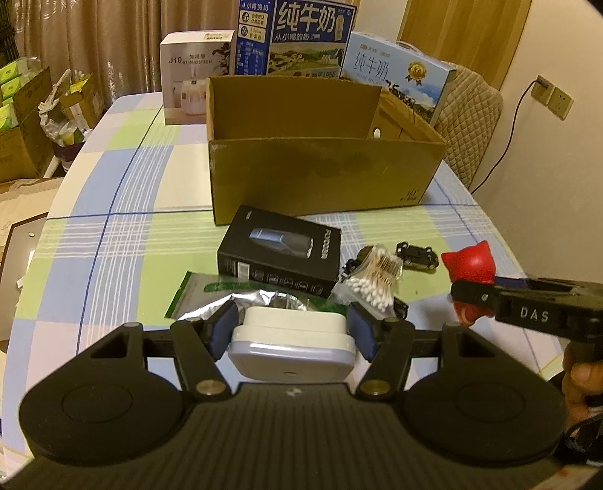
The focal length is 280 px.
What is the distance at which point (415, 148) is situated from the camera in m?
0.341

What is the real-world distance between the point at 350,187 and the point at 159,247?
26.3cm

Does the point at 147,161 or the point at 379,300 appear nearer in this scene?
the point at 379,300

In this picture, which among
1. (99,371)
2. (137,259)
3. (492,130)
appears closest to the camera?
(99,371)

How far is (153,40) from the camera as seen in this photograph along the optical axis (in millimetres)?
1044

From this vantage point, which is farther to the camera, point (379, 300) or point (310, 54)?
point (310, 54)

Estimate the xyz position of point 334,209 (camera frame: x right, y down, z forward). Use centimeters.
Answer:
(5.8, -4.3, 40.0)

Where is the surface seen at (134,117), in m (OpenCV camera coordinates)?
(-0.360, -0.275, 0.520)

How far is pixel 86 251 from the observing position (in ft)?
0.981

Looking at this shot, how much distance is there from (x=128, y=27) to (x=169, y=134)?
3.995 feet

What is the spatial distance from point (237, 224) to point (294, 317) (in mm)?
203

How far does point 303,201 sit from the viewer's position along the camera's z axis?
36.9cm

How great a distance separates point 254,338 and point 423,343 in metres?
0.070

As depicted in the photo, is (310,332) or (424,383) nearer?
(424,383)

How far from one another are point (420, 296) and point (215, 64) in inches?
19.98

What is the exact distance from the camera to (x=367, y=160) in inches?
13.28

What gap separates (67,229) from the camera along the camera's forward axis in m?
0.313

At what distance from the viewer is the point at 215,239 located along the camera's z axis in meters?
0.349

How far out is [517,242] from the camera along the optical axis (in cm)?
78.5

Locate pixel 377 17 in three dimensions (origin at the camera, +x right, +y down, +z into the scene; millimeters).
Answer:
(275, -728, 682)

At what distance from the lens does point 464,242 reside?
1.353 ft

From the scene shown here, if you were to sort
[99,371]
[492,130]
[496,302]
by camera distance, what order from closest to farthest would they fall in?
[99,371]
[496,302]
[492,130]

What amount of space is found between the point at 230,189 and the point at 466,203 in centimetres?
45.5
